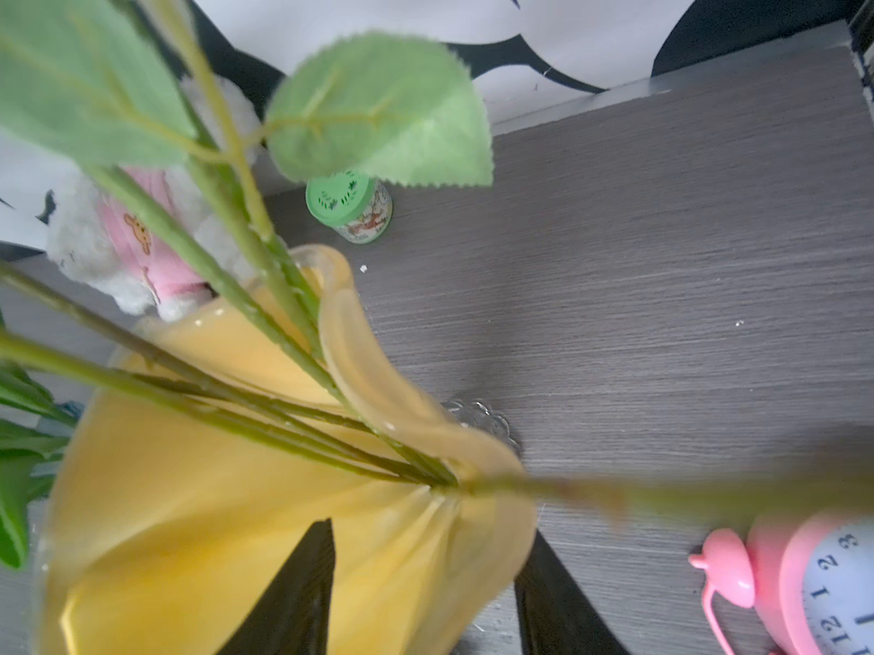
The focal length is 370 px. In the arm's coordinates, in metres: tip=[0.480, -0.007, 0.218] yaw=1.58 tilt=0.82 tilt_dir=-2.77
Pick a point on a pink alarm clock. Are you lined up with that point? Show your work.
Pink alarm clock: at (854, 585)
Where the gripper would land if lowered vertically: (537, 480)
Gap right in the picture ≈ 0.157 m
Gap up in the picture ≈ -0.040 m
Picture right, in the arm's axes = (cos(yaw), sin(yaw)) = (cos(1.58), sin(1.58)) = (-0.009, 1.000)
Picture up, in the arm's axes = (-sin(yaw), cos(yaw)) = (-1.000, -0.009)
Move = gap right × picture right + gap up × picture up = 0.157 × (-0.009, 1.000) + (-0.040) × (-1.000, -0.009) = (0.039, 0.157) m
Target = tip + move = (0.480, -0.007) + (0.039, 0.157) = (0.519, 0.150) m
Distance to move = √(0.039² + 0.157²) = 0.162 m
Lined up (within 0.02 m)? 0.162 ≥ 0.02, so no
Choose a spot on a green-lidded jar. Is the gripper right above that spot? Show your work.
Green-lidded jar: at (347, 198)
Where the gripper would land if lowered vertically: (537, 480)
Gap right in the picture ≈ -0.144 m
Gap up in the picture ≈ 0.221 m
Picture right, in the arm's axes = (cos(yaw), sin(yaw)) = (cos(1.58), sin(1.58)) = (-0.009, 1.000)
Picture up, in the arm's axes = (-sin(yaw), cos(yaw)) = (-1.000, -0.009)
Move = gap right × picture right + gap up × picture up = -0.144 × (-0.009, 1.000) + 0.221 × (-1.000, -0.009) = (-0.220, -0.146) m
Target = tip + move = (0.480, -0.007) + (-0.220, -0.146) = (0.260, -0.153) m
Distance to move = √((-0.220)² + (-0.146)²) = 0.264 m
Lined up (within 0.02 m)? 0.264 ≥ 0.02, so no
